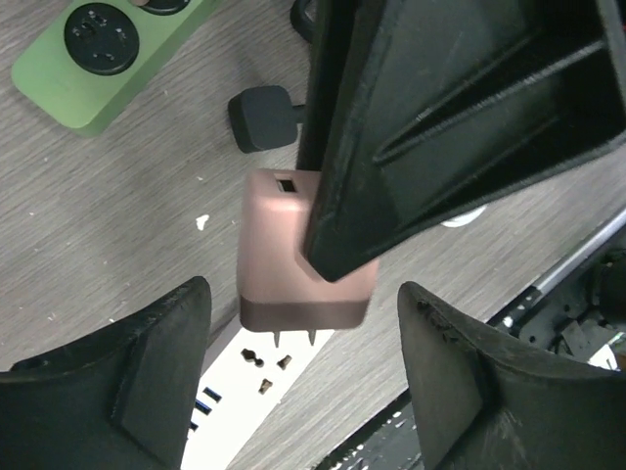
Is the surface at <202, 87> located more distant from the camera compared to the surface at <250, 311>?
yes

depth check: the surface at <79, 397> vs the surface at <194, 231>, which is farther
the surface at <194, 231>

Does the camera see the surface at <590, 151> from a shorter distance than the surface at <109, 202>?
yes

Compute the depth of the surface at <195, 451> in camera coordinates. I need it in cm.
around 25.1 centimetres

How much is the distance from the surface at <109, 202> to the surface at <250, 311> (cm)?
around 17.4 centimetres

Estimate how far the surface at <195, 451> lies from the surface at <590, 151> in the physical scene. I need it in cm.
around 25.4 centimetres

